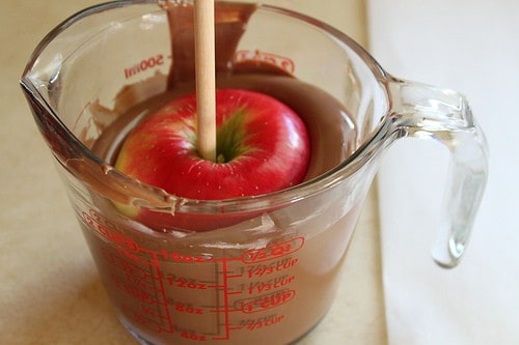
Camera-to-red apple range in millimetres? The depth is 409 mm.
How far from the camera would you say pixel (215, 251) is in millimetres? Somewhere near 370 mm.
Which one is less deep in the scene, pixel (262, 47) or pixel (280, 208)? Pixel (280, 208) is closest.
